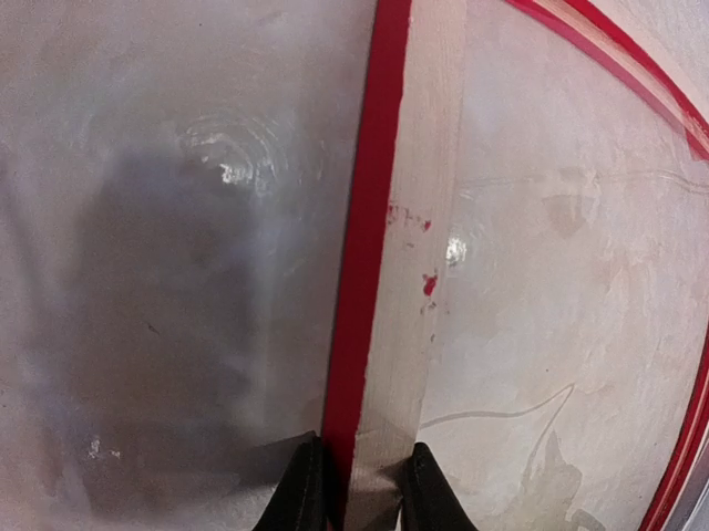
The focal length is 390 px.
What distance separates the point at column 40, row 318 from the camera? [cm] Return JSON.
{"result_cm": 6.7}

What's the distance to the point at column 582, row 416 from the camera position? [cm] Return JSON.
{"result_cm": 14.6}

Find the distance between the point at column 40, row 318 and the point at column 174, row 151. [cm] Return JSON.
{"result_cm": 4.8}

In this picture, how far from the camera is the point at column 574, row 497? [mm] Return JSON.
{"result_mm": 158}

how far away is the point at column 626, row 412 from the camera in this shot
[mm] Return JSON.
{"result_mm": 167}

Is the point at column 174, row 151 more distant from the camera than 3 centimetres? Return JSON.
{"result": true}

